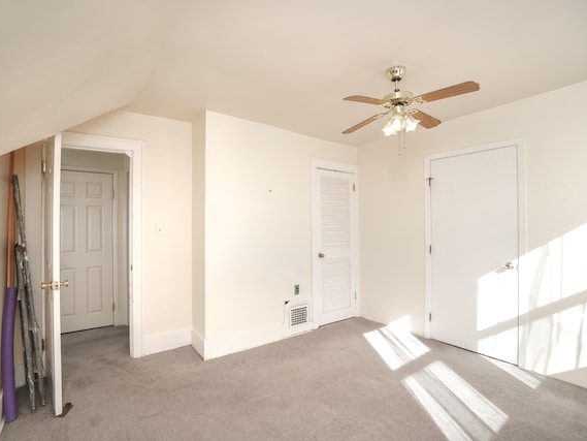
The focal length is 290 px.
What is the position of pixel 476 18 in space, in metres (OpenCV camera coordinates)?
(0.97, -1.08, 1.58)

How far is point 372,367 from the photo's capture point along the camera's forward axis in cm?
263

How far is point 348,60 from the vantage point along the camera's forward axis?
6.35 ft

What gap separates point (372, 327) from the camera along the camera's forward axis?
3.63 metres

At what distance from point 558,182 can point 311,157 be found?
2.32 meters

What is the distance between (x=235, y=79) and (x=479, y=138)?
2.41 metres

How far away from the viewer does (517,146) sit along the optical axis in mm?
2695

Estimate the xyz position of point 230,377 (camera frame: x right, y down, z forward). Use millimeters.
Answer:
(-531, 1312, 2393)

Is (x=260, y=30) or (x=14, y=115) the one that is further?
(x=260, y=30)

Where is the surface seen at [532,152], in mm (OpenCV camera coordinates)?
(2099, -600, 2620)

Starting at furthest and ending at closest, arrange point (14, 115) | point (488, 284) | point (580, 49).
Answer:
point (488, 284) → point (580, 49) → point (14, 115)

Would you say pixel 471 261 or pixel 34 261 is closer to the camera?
pixel 34 261

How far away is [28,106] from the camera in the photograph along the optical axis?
51.3 inches

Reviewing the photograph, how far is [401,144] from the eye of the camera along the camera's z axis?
3531 millimetres

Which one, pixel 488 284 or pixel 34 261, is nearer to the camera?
pixel 34 261

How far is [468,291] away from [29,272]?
12.7ft

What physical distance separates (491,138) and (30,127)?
3.59 m

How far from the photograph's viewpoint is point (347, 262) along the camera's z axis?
12.9 feet

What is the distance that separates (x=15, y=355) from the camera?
222cm

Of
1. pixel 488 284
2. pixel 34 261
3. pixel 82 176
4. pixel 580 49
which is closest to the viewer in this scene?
pixel 580 49

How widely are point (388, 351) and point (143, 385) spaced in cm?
226

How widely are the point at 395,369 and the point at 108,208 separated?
3.72m

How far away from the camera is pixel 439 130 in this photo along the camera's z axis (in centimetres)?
320
